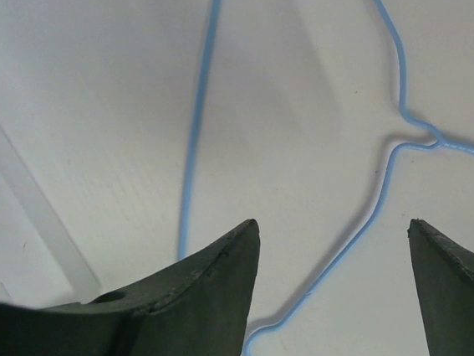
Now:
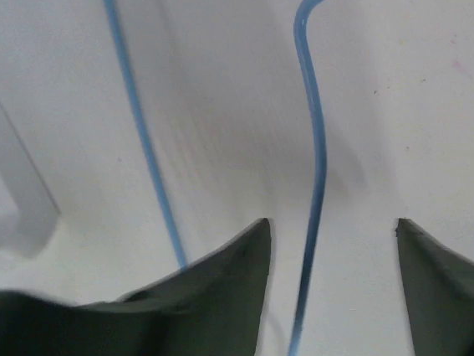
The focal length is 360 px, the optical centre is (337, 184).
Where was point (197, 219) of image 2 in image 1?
hidden
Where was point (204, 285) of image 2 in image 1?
on the gripper
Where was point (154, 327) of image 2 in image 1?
on the gripper
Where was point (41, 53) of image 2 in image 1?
[80, 142]
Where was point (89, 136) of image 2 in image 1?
[128, 215]
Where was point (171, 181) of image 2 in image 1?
hidden
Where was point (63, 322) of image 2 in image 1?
on the gripper
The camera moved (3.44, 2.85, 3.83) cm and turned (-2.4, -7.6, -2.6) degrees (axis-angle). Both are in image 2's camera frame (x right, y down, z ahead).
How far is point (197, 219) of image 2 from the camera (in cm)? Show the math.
Match in image 1: hidden, so can't triangulate
Depth by eye ≈ 18.0 cm
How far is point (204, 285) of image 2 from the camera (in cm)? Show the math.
Match in image 1: it moves with the camera, so can't triangulate
Depth by eye ≈ 8.1 cm
